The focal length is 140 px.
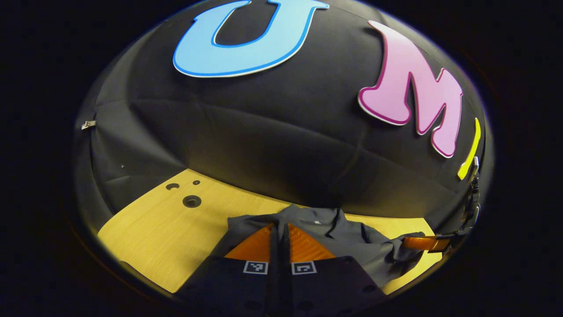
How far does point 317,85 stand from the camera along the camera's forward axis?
18.8 cm

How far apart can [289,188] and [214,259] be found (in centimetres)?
29.1

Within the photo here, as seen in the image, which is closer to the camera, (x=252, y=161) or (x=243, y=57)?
(x=243, y=57)

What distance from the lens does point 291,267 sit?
0.207 ft

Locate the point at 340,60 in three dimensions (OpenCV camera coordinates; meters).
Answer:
(0.095, -0.182, 0.153)

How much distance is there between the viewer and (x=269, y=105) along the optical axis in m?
0.22

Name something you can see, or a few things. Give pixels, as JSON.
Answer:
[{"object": "pale wooden table", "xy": [166, 237]}]

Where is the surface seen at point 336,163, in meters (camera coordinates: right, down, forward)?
(0.110, 0.003, 0.266)

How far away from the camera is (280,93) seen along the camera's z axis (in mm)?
207

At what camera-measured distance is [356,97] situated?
18.3 centimetres

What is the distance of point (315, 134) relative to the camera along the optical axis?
9.45 inches

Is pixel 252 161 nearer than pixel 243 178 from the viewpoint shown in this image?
Yes

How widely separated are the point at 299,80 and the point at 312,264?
253 millimetres

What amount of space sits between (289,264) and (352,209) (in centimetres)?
35.9

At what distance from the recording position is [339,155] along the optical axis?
0.836ft

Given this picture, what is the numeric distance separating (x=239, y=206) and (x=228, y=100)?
300 millimetres

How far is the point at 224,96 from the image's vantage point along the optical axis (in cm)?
22.5

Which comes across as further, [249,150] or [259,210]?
[259,210]
